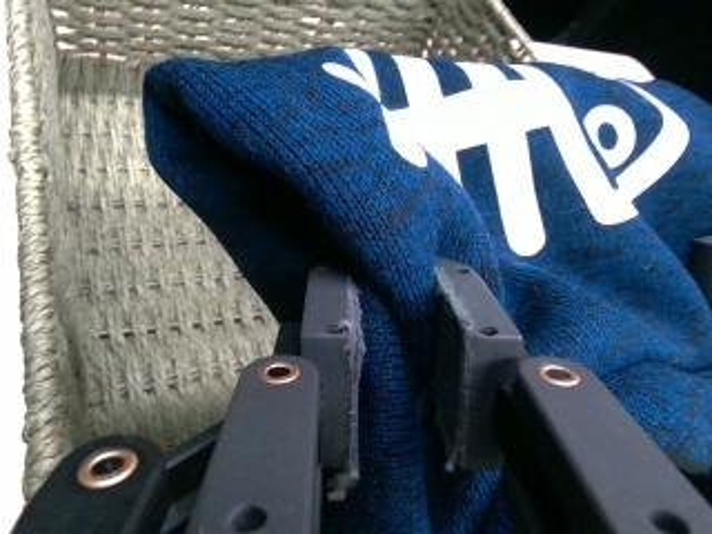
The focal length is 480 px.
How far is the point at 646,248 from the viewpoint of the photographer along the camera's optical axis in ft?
0.49

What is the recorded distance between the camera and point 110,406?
8.16 inches

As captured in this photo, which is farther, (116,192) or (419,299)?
(116,192)

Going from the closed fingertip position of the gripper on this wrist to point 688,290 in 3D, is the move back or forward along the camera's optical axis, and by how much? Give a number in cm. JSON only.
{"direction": "forward", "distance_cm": 3.6}

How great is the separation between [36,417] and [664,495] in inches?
4.24

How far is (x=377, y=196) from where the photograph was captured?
0.09 m

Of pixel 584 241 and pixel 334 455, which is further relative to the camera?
pixel 584 241

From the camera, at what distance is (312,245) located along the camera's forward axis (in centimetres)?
10.5

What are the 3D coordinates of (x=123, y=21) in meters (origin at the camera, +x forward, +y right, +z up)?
(0.289, -0.142, 0.150)

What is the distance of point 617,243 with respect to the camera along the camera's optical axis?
0.15m

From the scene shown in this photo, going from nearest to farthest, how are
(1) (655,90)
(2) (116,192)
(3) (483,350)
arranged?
(3) (483,350)
(1) (655,90)
(2) (116,192)

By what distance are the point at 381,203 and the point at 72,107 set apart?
0.878 ft

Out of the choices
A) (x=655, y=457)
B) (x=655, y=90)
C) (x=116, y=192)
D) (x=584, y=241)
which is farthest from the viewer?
(x=116, y=192)

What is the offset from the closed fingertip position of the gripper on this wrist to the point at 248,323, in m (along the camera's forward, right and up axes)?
(0.137, -0.064, -0.022)

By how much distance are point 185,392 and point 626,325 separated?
0.595 ft

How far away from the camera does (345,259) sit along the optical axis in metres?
0.10

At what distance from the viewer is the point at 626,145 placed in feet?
0.54

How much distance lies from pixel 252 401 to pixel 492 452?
0.139 ft

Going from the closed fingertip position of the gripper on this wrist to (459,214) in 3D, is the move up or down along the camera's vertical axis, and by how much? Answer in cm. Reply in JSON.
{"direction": "up", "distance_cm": 1.9}

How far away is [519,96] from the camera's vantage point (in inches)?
5.97

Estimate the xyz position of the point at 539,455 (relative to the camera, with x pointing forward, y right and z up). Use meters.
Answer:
(0.061, 0.023, -0.024)

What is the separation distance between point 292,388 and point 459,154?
8.9cm

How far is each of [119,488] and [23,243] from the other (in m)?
0.09

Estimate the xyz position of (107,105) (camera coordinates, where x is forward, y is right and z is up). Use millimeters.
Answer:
(290, -151, 98)

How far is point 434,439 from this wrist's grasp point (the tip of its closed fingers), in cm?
3.4

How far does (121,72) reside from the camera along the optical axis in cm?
30.8

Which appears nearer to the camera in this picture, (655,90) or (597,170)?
(597,170)
